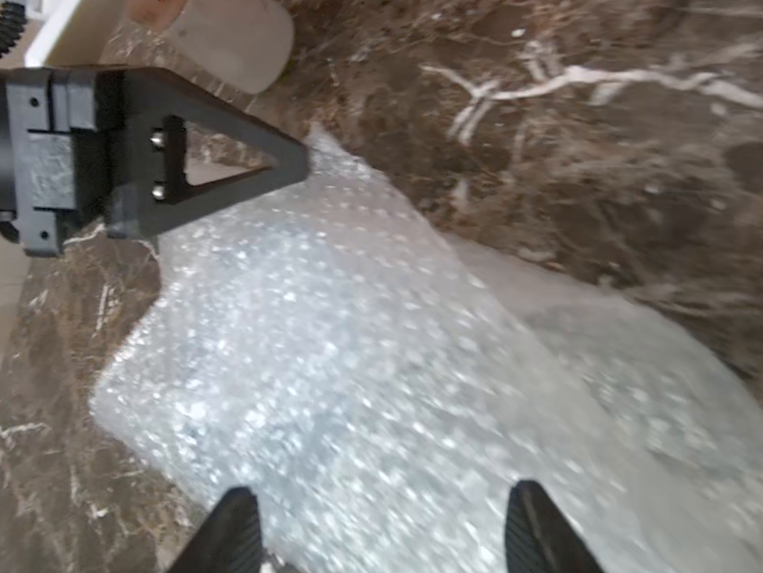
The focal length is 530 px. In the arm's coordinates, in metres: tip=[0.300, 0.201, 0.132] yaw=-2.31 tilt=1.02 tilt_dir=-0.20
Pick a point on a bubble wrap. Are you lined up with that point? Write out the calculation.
Bubble wrap: pixel (329, 372)
Going straight down, the gripper lands at: (607, 471)
Offset right in the image ≈ -0.069 m
Offset up in the image ≈ 0.029 m
Image right, in the arm's axes = (cos(yaw), sin(yaw)) = (cos(-2.31), sin(-2.31)) = (-0.674, -0.739)
Image up, in the arm's axes = (-sin(yaw), cos(yaw)) = (0.739, -0.674)
Move = offset right · image right + offset up · image up = -0.069 · (-0.674, -0.739) + 0.029 · (0.739, -0.674) = (0.068, 0.031) m
Goal = tip + move = (0.300, 0.201) + (0.068, 0.031) = (0.368, 0.232) m
Length of the move = √(0.068² + 0.031²) = 0.075 m
Lined up (within 0.02 m)? 0.075 ≥ 0.02, so no
